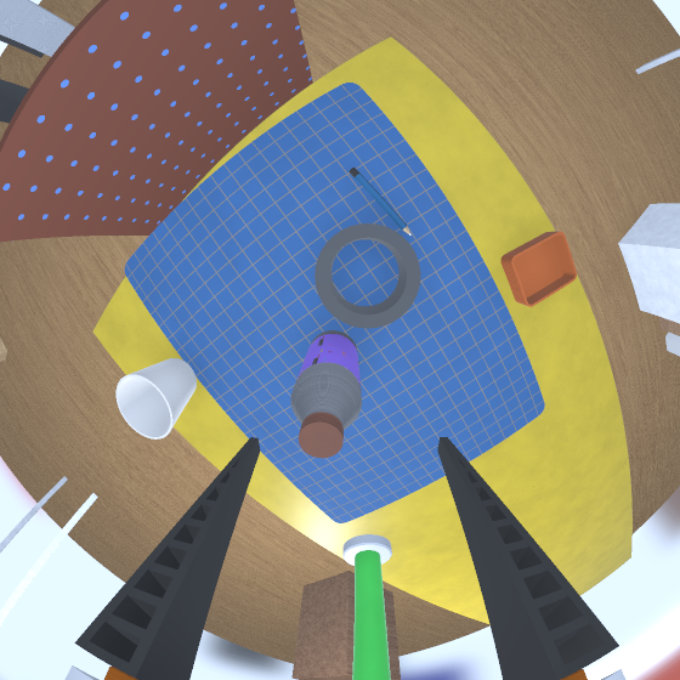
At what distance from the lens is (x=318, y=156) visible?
11.66 inches

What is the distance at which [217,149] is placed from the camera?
62.2 centimetres

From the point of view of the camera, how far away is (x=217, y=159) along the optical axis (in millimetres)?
664

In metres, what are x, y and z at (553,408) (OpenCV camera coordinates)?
(0.330, 0.106, 0.381)

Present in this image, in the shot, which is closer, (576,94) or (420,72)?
(420,72)

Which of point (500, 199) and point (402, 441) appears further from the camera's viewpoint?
point (402, 441)

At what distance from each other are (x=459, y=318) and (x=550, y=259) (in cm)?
15.3

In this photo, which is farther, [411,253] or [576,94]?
[576,94]

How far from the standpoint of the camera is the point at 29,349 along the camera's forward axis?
54.81 inches

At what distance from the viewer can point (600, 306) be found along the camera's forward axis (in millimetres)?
1216

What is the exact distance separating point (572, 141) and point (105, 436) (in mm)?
3278

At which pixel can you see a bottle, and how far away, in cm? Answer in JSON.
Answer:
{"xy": [327, 394], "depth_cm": 21.9}

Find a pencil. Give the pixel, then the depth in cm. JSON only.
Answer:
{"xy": [379, 199], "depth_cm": 30.2}

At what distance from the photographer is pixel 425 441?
39.5cm

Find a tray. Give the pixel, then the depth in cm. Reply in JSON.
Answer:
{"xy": [539, 267], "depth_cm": 32.1}

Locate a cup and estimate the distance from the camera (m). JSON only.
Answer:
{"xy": [149, 402], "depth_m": 0.343}

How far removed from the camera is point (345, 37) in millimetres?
895

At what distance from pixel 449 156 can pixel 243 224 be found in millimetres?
254

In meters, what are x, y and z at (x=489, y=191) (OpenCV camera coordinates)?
(0.179, -0.177, 0.301)

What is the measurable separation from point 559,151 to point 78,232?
185.2 centimetres

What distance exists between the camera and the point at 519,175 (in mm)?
292
